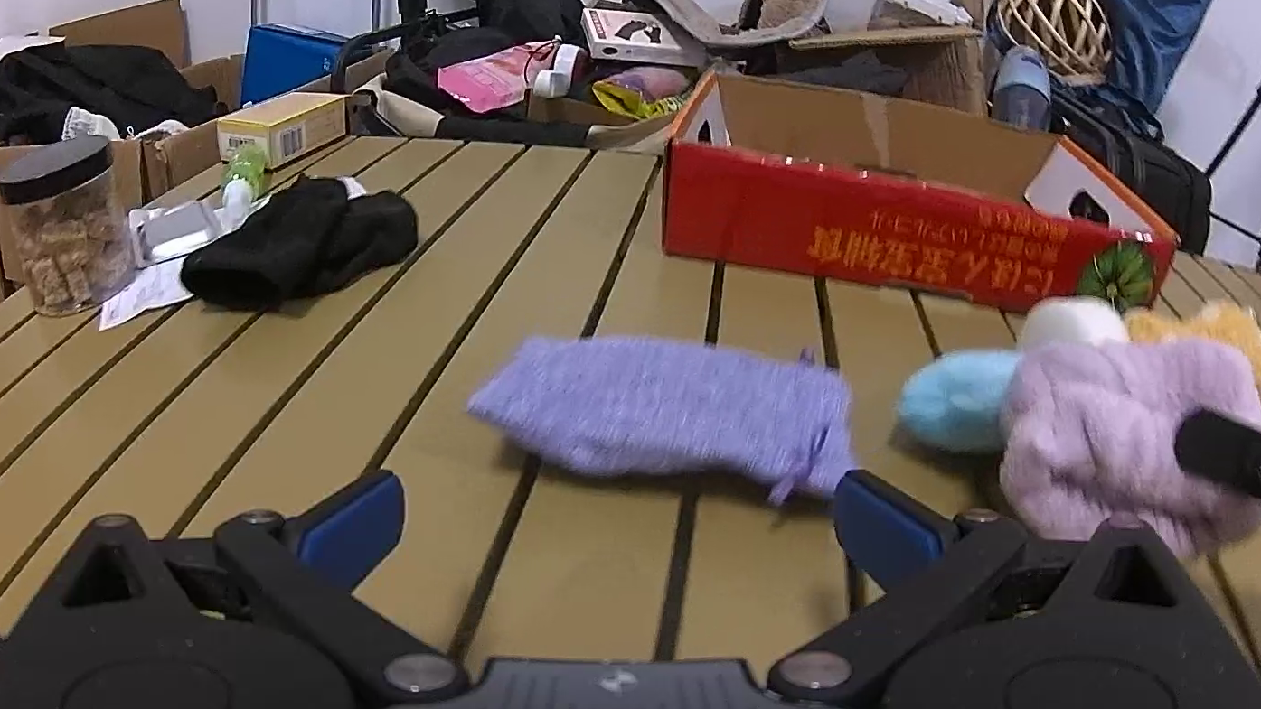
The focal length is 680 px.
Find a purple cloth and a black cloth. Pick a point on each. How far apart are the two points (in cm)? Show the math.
Purple cloth: pixel (598, 405), depth ≈ 23.0 cm
Black cloth: pixel (317, 237), depth ≈ 34.7 cm
Difference in the image plane ≈ 17.6 cm
Depth difference = 34.7 - 23.0 = 11.7 cm
Total distance = sqrt(difference in the image plane^2 + depth difference^2) = sqrt(17.6^2 + 11.7^2) = 21.1 cm
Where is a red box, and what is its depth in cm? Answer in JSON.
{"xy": [870, 188], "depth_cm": 35.4}
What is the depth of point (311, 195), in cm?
37.4
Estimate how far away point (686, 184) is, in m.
0.38
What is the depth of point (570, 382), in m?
0.23
